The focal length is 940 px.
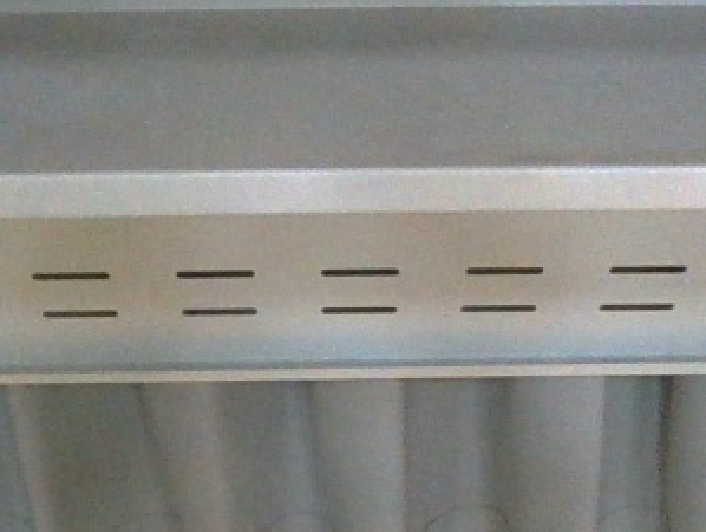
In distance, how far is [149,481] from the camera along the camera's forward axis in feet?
2.517

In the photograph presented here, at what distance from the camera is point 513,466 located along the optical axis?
75.2 centimetres

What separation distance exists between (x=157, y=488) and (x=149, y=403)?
0.101 meters

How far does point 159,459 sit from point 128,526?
84 millimetres

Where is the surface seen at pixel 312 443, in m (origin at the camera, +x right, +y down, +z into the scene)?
(-0.033, 0.144, 0.755)

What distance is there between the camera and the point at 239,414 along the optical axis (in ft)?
2.359

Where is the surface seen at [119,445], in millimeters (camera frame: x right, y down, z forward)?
(-190, 145, 745)

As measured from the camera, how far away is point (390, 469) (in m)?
0.724

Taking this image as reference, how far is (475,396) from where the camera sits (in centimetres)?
74.5

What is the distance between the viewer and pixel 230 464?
2.369 ft

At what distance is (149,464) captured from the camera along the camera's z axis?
2.478ft

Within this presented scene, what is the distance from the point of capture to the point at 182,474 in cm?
72.5

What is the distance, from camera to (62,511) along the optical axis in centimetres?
73.0

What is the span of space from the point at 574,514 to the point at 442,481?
0.110 m

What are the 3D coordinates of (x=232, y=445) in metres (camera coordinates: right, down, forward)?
(-0.094, 0.140, 0.720)
